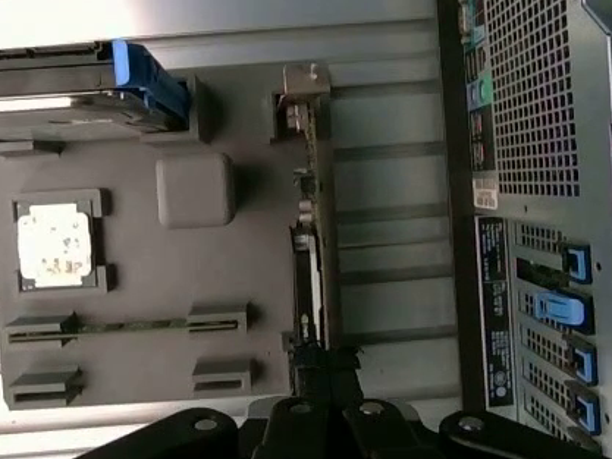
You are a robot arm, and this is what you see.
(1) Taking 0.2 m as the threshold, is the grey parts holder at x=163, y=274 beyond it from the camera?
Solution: Yes
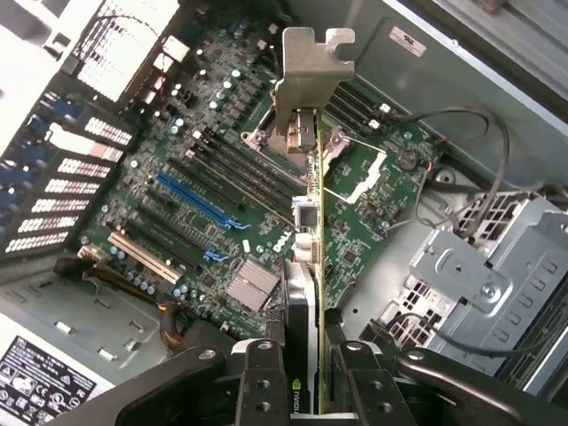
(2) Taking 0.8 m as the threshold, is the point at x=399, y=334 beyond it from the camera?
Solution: No
